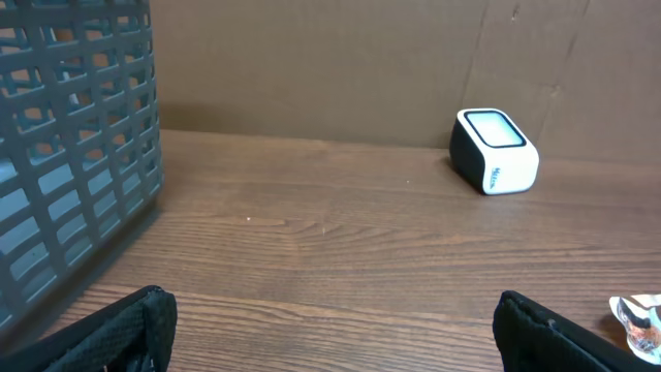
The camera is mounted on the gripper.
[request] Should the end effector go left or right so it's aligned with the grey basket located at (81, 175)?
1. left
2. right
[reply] 1
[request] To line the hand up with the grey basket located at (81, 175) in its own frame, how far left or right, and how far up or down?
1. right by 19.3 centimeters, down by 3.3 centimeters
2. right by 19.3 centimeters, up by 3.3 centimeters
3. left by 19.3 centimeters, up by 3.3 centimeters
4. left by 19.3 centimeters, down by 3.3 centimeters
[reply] 4
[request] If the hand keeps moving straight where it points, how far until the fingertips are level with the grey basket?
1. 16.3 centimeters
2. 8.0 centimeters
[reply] 1
